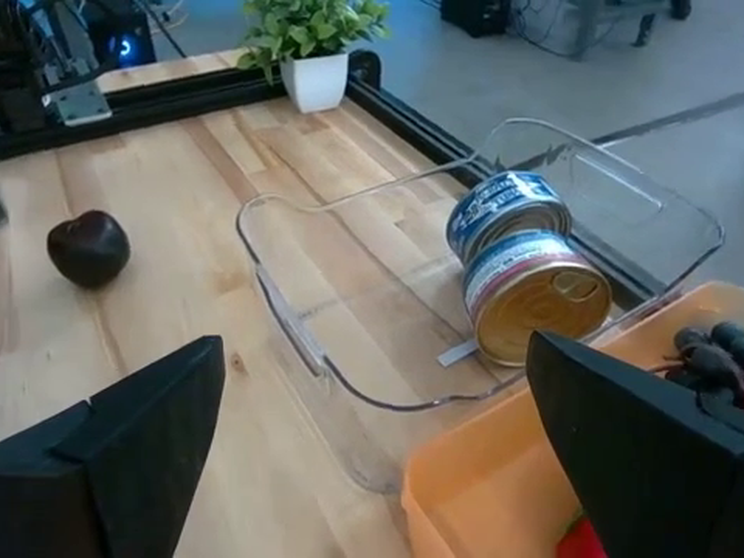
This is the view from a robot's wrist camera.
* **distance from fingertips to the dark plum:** 323 millimetres
